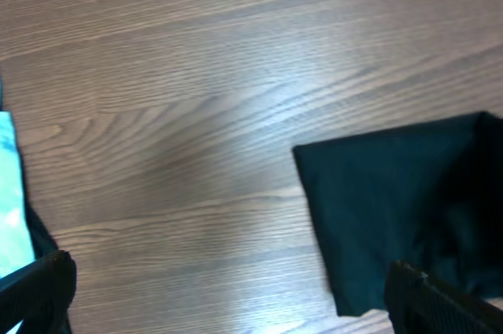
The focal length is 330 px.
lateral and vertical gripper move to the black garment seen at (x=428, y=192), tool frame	right by 23.0 centimetres, down by 13.5 centimetres
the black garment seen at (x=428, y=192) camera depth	38.0 centimetres
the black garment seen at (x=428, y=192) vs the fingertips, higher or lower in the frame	higher
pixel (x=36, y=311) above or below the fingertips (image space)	below
